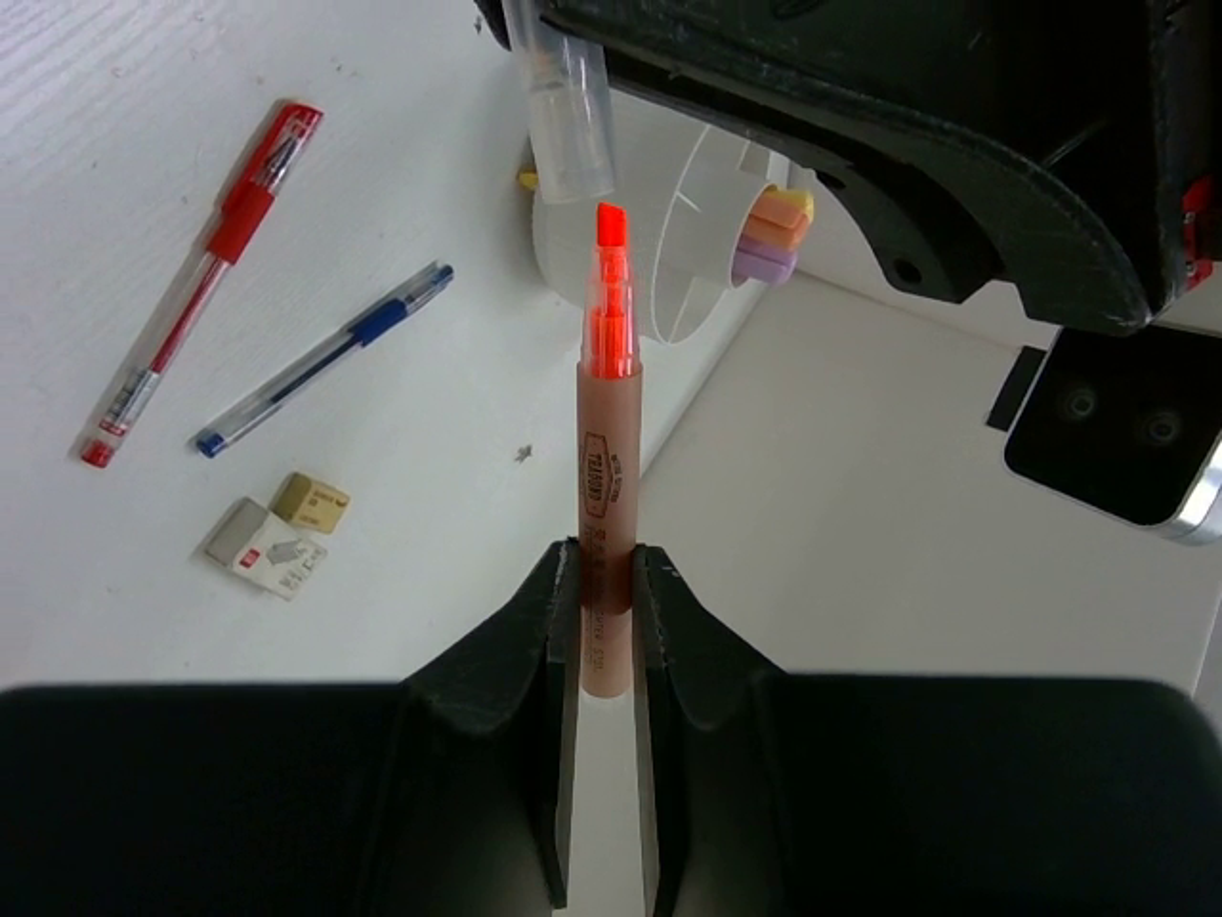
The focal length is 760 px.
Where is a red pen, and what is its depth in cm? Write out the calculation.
Pixel: (249, 201)
Endpoints: (87, 463), (307, 105)
Apparent size = sqrt((307 - 87)^2 + (463 - 105)^2) = 420 px
Actual size ≈ 14.6 cm
Distance = focal length * actual size / apparent size = 760 * 14.6 / 420 = 26.4 cm
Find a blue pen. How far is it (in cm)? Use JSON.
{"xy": [405, 300], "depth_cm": 36.0}
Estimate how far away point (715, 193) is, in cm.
39.5
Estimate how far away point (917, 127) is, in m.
0.110
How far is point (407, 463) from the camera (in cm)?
42.8
